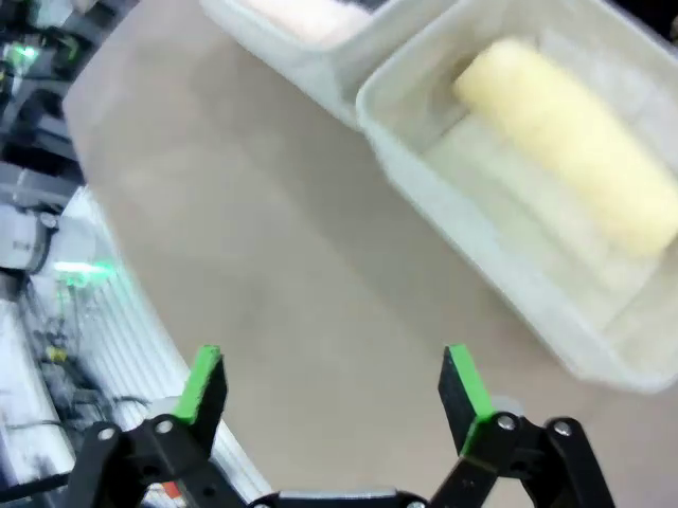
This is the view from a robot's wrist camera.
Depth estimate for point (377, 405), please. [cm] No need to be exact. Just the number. 34
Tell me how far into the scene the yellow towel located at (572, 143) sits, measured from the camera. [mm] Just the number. 237
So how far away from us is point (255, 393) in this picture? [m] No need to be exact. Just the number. 0.38
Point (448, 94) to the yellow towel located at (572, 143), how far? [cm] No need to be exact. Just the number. 12
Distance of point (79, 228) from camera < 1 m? yes
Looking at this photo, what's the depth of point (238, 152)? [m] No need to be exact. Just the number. 0.42
